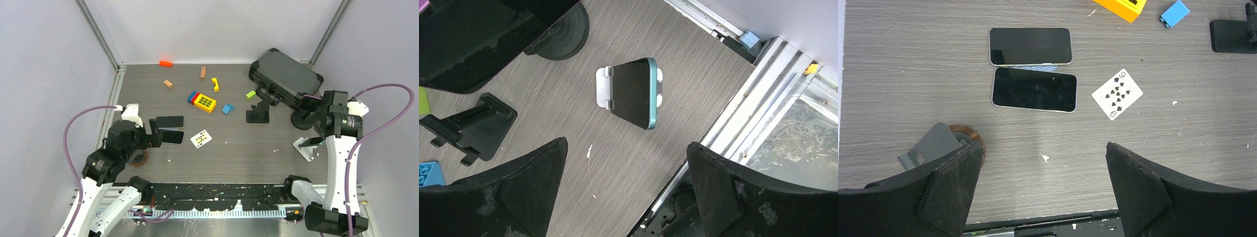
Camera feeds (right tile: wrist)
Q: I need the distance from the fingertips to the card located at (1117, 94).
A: 0.297m
